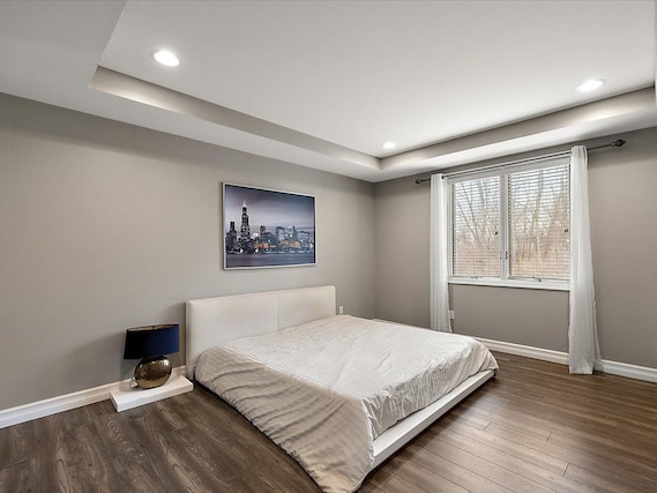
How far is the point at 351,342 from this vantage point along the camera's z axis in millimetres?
3101

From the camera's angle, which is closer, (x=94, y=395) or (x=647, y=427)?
(x=647, y=427)

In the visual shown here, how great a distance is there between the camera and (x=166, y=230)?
125 inches

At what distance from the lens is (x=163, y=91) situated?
264 cm

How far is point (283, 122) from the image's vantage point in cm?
333

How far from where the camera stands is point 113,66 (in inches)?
91.4

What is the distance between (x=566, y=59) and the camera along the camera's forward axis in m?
2.20

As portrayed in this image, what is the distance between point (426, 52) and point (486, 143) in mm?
1797

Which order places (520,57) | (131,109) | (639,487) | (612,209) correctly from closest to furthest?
(639,487) < (520,57) < (131,109) < (612,209)

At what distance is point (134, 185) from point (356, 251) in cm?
311

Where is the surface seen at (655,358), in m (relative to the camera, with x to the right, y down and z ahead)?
(3.10, 1.06, 3.00)

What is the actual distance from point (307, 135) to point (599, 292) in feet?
11.6

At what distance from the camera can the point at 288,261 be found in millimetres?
4158

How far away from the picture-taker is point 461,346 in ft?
9.58

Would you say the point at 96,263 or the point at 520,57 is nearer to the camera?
the point at 520,57

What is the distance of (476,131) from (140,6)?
3237 mm

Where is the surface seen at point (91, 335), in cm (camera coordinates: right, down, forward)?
(-196, 74, 274)

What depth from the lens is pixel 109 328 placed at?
9.28 feet

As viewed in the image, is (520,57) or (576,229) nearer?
(520,57)

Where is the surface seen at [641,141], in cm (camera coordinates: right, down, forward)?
(305, -102, 309)

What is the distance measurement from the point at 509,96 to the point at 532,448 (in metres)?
2.69

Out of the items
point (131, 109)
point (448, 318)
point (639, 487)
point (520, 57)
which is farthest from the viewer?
point (448, 318)

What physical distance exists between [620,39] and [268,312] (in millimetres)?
3647
